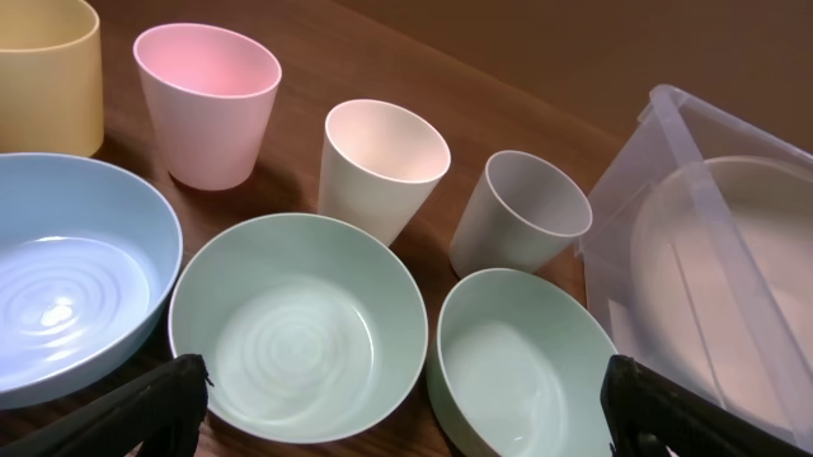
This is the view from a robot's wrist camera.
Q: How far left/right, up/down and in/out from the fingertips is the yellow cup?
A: left by 7.5 inches / up by 1.1 inches / forward by 6.0 inches
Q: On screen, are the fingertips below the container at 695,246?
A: yes
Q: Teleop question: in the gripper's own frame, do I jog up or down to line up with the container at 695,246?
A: down
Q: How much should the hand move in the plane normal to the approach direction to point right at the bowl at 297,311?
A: left by 2.5 inches / down by 3.1 inches
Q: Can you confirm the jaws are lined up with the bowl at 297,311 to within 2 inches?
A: no
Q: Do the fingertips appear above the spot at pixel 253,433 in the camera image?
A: yes
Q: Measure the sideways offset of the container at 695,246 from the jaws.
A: right by 6.5 inches
